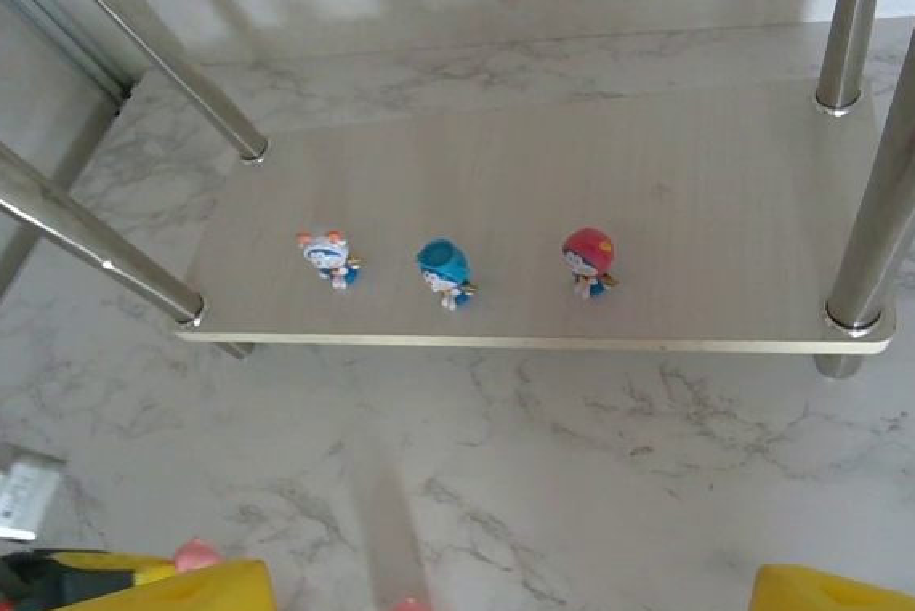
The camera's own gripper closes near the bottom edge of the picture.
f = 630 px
does the gripper need to shift left to line up with the blue toy at (441, 262) Answer: Yes.
From the fingertips, how far forward (along the gripper axis) is the blue toy at (441, 262)? Roughly is fine. Answer in a sentence. Answer: The approach-axis offset between the TCP and the blue toy at (441, 262) is 0.30 m.
